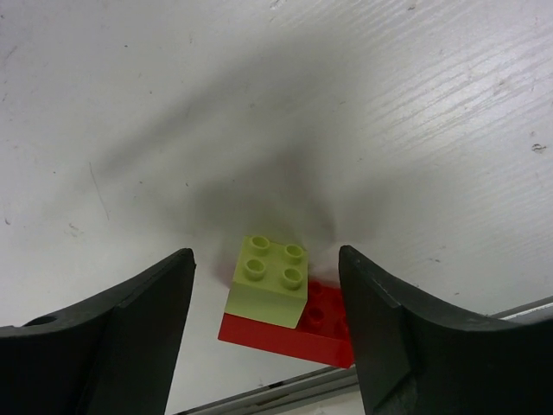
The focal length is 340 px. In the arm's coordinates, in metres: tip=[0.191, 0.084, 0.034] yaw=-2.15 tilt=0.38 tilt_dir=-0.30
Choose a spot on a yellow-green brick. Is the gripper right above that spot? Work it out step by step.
Yellow-green brick: at (268, 293)
Going straight down, the gripper lands at: (266, 254)
Gap right in the image ≈ 0.002 m
Gap up in the image ≈ -0.007 m
Image right, in the arm's axes = (cos(yaw), sin(yaw)) = (cos(-2.15), sin(-2.15)) = (-0.547, -0.837)
Image up, in the arm's axes = (-sin(yaw), cos(yaw)) = (0.837, -0.547)
Move = gap right × image right + gap up × image up = 0.002 × (-0.547, -0.837) + (-0.007) × (0.837, -0.547) = (-0.007, 0.002) m
Goal = tip + move = (0.191, 0.084) + (-0.007, 0.002) = (0.184, 0.086) m
Distance to move = √((-0.007)² + 0.002²) = 0.007 m
Lined up (within 0.02 m)? 0.007 < 0.02, so yes
